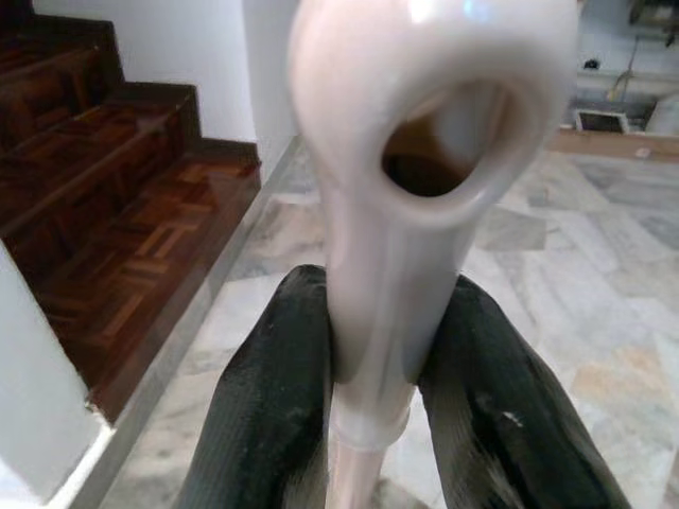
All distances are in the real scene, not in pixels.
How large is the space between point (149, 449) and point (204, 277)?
1.314 ft

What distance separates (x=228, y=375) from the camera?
67mm

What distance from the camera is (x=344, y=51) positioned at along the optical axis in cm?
5.4

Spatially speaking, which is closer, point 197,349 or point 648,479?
point 648,479

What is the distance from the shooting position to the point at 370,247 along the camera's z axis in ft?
0.199

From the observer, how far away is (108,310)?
0.867 metres

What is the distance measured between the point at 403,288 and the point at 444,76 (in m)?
0.029

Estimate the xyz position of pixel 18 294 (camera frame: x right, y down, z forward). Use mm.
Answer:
(-413, 52, 545)

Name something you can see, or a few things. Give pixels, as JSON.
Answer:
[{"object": "pale broom handle", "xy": [435, 118]}]

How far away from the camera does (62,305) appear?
2.833ft

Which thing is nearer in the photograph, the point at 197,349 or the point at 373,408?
the point at 373,408

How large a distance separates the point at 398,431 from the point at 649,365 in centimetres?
118.9

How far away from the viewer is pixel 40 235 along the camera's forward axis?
0.873m

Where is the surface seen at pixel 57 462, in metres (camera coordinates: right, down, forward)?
(-0.444, 0.325, 0.667)

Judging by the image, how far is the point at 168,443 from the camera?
0.846 meters

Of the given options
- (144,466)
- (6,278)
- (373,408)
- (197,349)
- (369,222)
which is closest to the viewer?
(369,222)

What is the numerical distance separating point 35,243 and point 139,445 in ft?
1.491

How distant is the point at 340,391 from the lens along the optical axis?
3.51 inches
